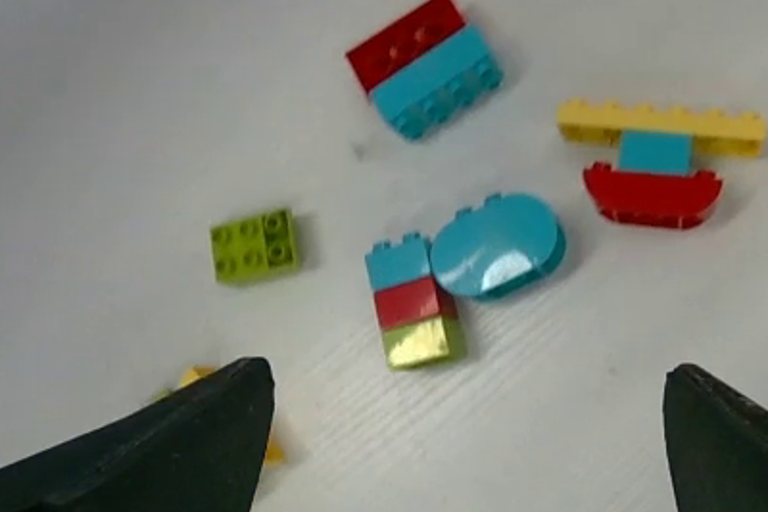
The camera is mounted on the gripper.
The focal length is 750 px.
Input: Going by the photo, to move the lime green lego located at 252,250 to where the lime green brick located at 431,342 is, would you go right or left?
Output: right
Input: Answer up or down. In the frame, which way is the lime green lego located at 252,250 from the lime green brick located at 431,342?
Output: up
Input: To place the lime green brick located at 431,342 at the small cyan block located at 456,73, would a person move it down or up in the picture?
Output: up
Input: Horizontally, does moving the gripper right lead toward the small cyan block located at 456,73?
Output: no
